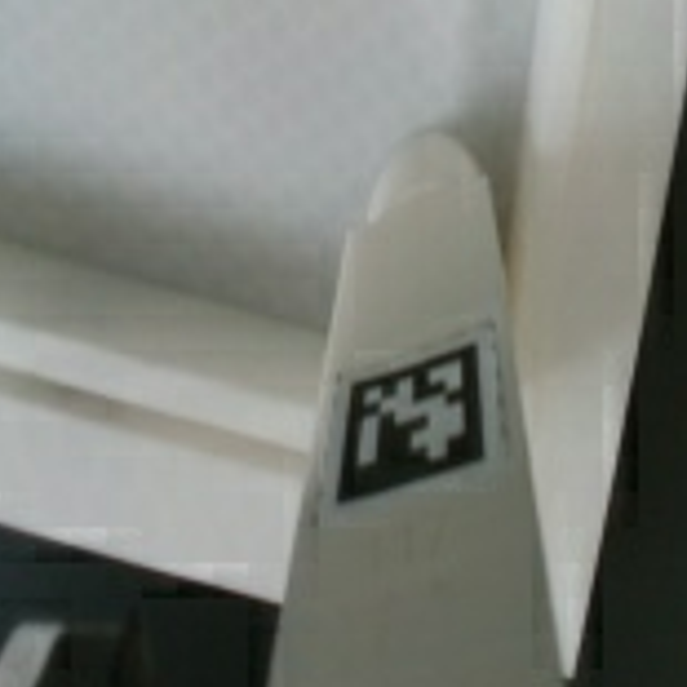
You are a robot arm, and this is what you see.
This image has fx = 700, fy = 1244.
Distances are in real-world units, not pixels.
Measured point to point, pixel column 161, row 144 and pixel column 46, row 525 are 2.3 inches apart.
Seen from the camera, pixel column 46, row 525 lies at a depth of 7.0 inches.
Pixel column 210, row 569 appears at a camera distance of 7.0 inches.
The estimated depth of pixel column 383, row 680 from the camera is 2.9 inches.
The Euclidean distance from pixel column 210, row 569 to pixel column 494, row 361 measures 3.8 inches.
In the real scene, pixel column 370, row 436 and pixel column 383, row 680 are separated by 1.2 inches, point to point.
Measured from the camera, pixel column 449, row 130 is 6.9 inches away.
